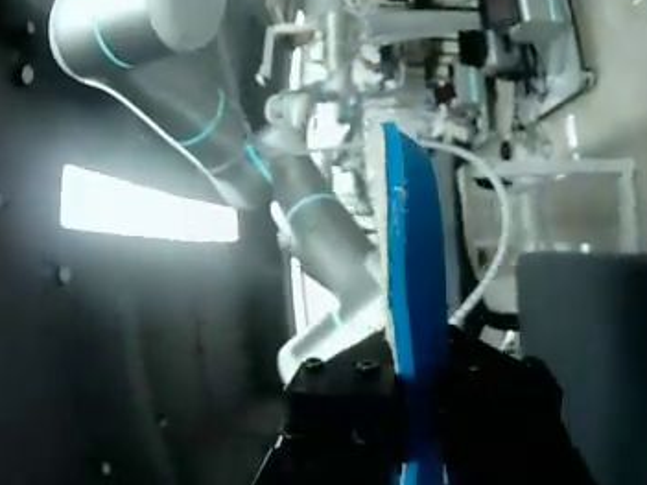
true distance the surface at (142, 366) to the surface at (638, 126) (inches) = 152
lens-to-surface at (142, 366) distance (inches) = 125
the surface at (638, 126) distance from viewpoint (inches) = 40
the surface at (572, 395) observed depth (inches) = 16
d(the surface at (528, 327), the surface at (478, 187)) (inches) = 29
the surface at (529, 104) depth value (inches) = 74
